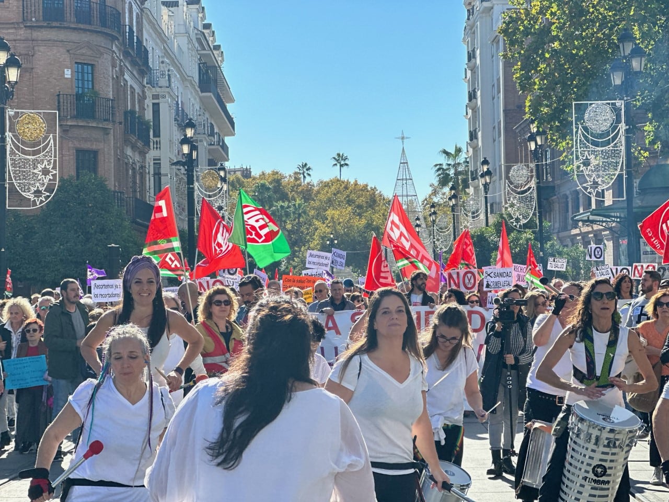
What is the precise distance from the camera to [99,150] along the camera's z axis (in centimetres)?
3666

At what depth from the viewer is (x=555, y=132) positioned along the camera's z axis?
28422mm

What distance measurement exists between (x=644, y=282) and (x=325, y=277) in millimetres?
13998

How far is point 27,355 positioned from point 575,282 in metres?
6.45

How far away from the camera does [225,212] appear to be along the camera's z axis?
137ft

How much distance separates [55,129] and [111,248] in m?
16.5

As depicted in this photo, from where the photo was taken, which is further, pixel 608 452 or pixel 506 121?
pixel 506 121

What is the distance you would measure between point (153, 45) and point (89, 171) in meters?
12.5

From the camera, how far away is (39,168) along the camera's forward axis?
68.2 ft

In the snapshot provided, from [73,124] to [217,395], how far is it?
34.4m

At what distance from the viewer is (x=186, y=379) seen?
8578 millimetres

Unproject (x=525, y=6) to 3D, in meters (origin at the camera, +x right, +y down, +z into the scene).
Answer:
(6.11, -7.82, 30.48)

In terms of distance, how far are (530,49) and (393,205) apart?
14.8 meters

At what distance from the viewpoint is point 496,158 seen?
7025cm

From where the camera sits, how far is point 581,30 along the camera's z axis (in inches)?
1085

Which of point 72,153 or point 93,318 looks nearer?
point 93,318

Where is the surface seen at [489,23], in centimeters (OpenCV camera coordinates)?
(1162, -1703, 7144)

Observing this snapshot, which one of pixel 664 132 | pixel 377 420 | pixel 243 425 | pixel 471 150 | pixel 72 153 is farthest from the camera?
pixel 471 150

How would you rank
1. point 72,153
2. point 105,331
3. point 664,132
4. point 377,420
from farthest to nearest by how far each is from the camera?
1. point 72,153
2. point 664,132
3. point 105,331
4. point 377,420

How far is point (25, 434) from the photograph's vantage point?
10820 mm

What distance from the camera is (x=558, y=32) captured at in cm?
2794

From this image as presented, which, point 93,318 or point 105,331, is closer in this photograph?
point 105,331

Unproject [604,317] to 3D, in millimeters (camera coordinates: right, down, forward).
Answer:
(1764, 435, 6215)
